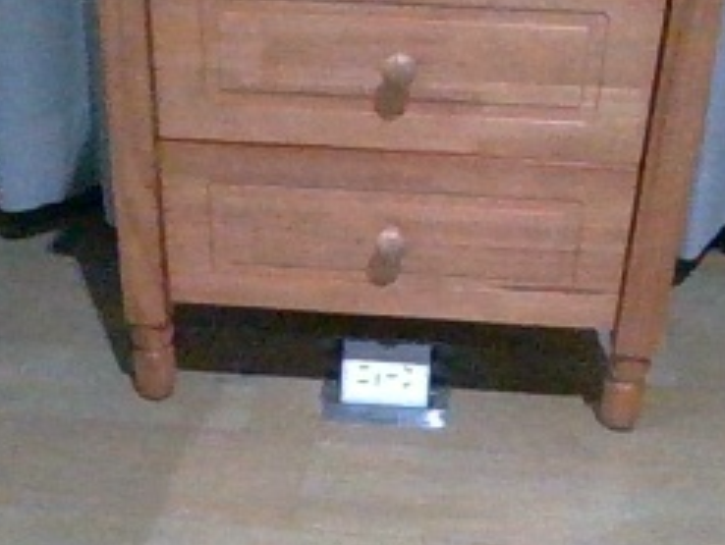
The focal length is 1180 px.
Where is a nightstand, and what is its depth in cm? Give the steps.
Location: (411, 16)
Opposite edges: (105, 64), (705, 106)
Span in the image = √((705 − 105)² + (106 − 64)²) = 601 px
Physical span ≈ 44.5 cm
Distance from the camera = focal length × physical span ÷ span in the image = 1180 × 44.5 ÷ 601 = 87.4 cm
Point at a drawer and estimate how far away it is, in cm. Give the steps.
Location: (287, 51)
Opposite edges: (155, 42), (656, 69)
Span in the image = √((656 − 155)² + (69 − 42)²) = 502 px
Physical span ≈ 36.8 cm
Distance from the camera = focal length × physical span ÷ span in the image = 1180 × 36.8 ÷ 502 = 86.5 cm
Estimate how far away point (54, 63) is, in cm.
121.9
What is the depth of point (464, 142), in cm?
88.9
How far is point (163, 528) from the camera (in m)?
0.93
